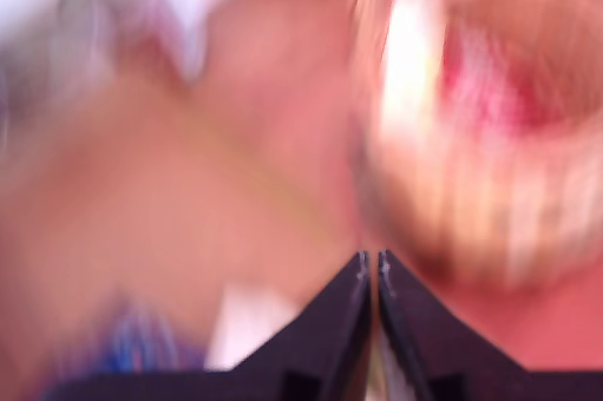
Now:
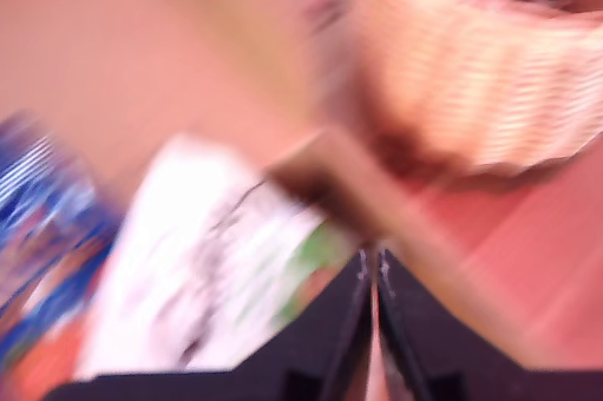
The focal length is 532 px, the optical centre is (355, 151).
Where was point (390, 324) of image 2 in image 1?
on the gripper
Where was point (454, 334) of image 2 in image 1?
on the gripper
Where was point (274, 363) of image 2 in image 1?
on the gripper
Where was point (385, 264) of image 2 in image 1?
on the gripper
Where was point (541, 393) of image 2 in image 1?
on the gripper
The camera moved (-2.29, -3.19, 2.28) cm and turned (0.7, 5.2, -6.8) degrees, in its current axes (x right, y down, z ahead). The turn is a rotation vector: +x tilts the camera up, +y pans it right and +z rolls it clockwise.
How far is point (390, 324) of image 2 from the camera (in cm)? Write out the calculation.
Match in image 1: it moves with the camera, so can't triangulate
Estimated depth ≈ 10.3 cm
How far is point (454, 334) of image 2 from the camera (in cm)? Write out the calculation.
Match in image 1: it moves with the camera, so can't triangulate
Estimated depth ≈ 9.0 cm
